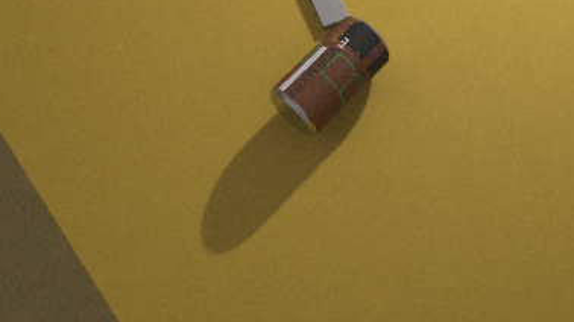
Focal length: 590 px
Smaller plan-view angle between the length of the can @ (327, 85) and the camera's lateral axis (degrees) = 46 deg
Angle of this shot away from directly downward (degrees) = 19 deg
